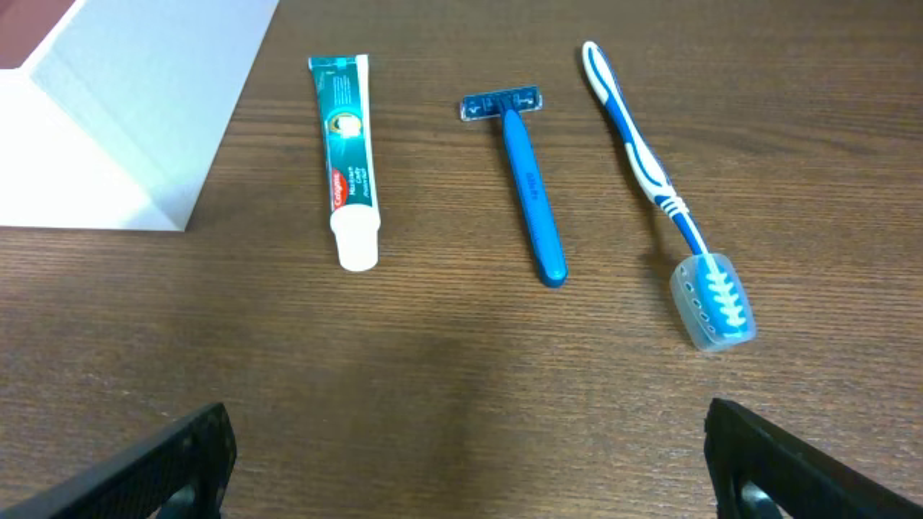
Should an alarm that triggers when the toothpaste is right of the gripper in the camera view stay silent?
yes

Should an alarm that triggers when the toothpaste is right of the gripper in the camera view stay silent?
yes

